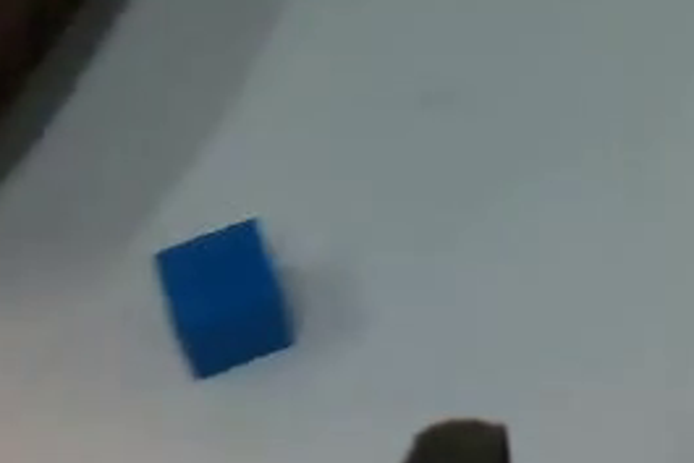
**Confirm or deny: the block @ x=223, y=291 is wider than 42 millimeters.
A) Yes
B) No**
B)

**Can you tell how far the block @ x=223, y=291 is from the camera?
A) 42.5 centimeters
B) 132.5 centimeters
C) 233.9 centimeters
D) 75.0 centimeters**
A)

